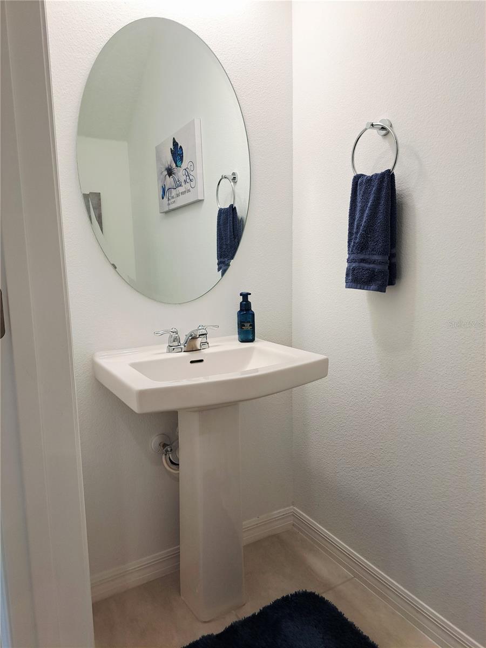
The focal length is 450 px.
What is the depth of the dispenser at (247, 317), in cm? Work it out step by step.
Endpoints: (246, 291), (245, 343)
True span ≈ 18.4 cm
Span in the image = √((246 − 245)² + (343 − 291)²) = 52 px
Depth = focal length × true span / span in the image = 450 × 18.4 / 52 = 159.2 cm
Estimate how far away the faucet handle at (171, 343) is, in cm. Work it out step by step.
Endpoints: (165, 329), (172, 352)
True span ≈ 7.8 cm
Span in the image = √((172 − 165)² + (352 − 329)²) = 24 px
Depth = focal length × true span / span in the image = 450 × 7.8 / 24 = 146.2 cm
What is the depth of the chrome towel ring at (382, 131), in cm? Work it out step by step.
Endpoints: (390, 121), (390, 171)
True span ≈ 14.9 cm
Span in the image = 171 − 121 = 50 px
Depth = focal length × true span / span in the image = 450 × 14.9 / 50 = 134.1 cm
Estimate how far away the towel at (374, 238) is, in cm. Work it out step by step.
Endpoints: (376, 173), (370, 291)
True span ≈ 36.3 cm
Span in the image = √((376 − 370)² + (291 − 173)²) = 118 px
Depth = focal length × true span / span in the image = 450 × 36.3 / 118 = 138.4 cm
